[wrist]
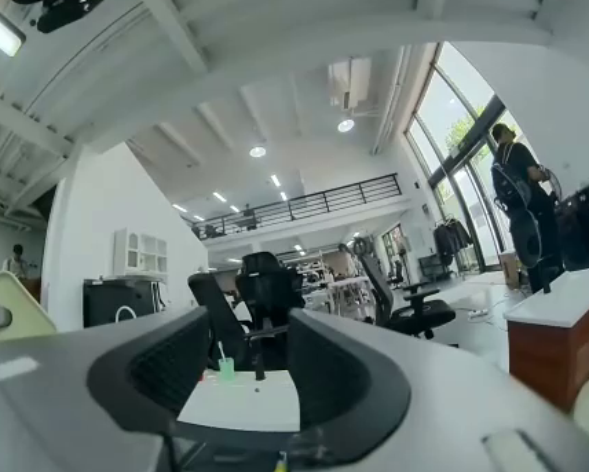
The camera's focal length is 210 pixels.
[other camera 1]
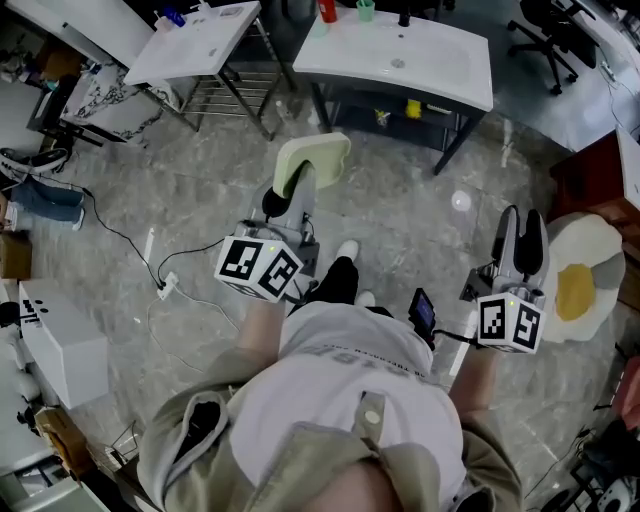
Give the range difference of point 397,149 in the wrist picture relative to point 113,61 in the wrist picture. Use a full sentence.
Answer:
How much farther point 397,149 in the wrist picture is than point 113,61 in the wrist picture from the camera: 5.03 meters.
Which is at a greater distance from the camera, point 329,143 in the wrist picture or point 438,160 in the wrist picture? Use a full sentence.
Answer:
Of point 329,143 in the wrist picture and point 438,160 in the wrist picture, the one farther from the camera is point 329,143 in the wrist picture.
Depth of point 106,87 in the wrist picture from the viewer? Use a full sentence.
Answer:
Point 106,87 in the wrist picture has a depth from the camera of 0.98 meters.
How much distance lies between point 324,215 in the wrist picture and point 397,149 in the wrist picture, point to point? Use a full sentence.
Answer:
Between point 324,215 in the wrist picture and point 397,149 in the wrist picture, the distance is 3.02 meters.
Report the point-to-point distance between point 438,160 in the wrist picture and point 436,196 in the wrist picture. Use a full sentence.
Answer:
distance from point 438,160 in the wrist picture to point 436,196 in the wrist picture is roughly 0.96 meters
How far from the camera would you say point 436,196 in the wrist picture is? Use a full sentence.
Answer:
The z-distance from the camera to point 436,196 in the wrist picture is 5.03 meters.
